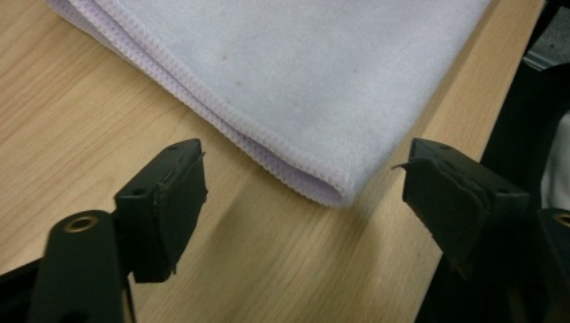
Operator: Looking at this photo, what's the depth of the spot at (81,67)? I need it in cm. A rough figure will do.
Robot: 14 cm
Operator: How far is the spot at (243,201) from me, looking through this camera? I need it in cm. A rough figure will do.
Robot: 12 cm
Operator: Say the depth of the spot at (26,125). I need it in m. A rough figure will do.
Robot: 0.13 m
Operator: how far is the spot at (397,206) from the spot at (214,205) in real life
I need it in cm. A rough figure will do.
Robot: 8 cm
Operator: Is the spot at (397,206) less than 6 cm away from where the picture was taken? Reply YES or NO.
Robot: NO
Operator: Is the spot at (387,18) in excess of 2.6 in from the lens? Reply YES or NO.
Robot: YES
